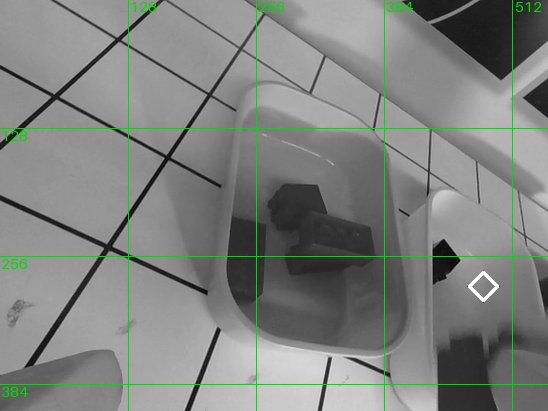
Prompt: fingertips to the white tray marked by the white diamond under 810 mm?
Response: Yes.

